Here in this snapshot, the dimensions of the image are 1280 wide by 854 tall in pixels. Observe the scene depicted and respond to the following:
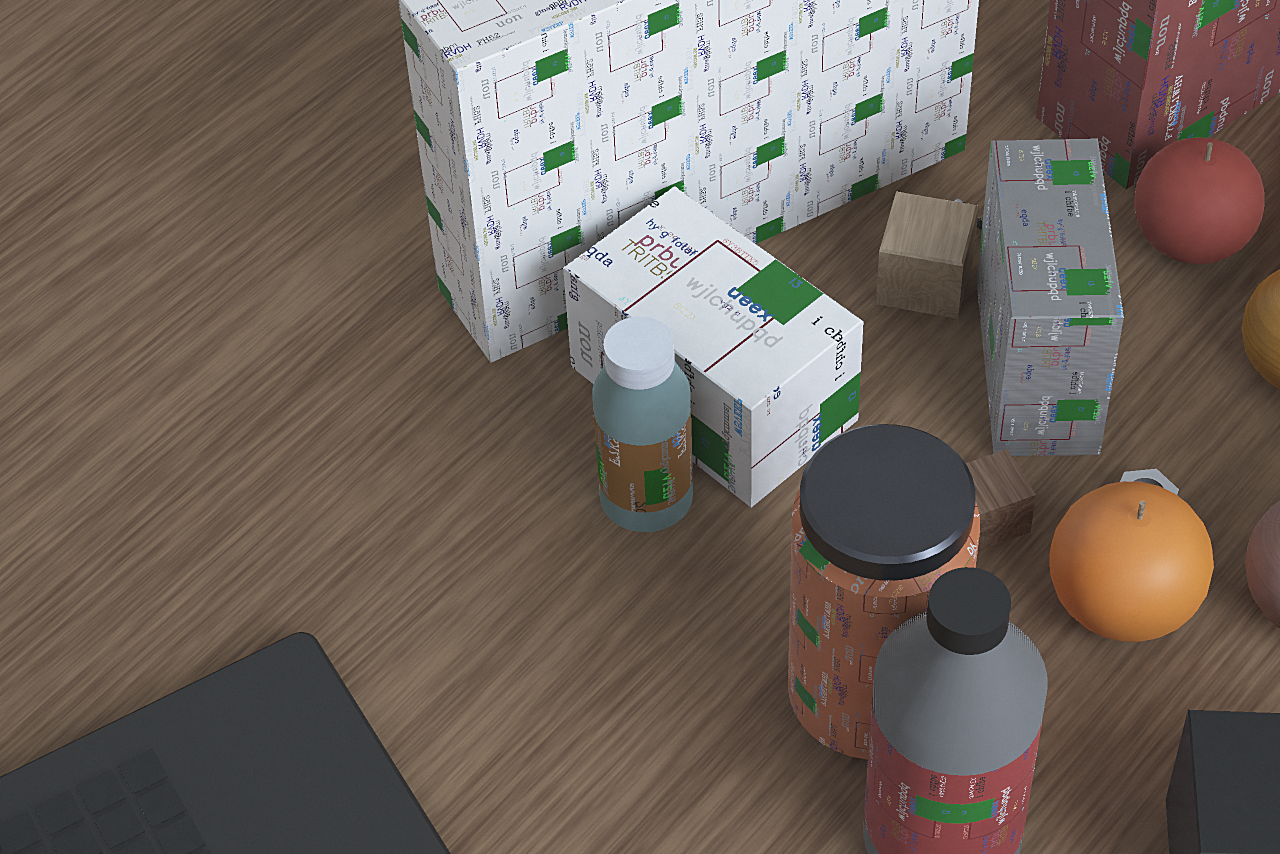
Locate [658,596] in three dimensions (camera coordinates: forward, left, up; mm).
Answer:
(1160, -8, -75)

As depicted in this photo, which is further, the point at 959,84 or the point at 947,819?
the point at 959,84

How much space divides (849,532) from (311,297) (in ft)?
1.256

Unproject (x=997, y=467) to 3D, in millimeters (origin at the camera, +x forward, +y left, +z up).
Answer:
(1164, -160, -18)

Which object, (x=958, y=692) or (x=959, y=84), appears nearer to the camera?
(x=958, y=692)

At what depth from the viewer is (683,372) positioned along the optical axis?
1142mm

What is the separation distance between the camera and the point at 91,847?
107.5 centimetres

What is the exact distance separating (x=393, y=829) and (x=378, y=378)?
25.3 cm

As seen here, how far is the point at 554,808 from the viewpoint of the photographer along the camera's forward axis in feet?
3.592

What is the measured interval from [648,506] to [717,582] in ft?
0.150

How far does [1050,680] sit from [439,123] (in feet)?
1.187

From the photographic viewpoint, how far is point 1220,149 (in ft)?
4.079

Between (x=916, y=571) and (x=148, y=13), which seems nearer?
(x=916, y=571)

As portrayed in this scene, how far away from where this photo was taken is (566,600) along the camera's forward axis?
3.807 ft

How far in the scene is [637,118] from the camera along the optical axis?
1178 millimetres

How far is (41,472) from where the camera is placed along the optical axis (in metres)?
1.215

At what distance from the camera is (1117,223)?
129.1 cm
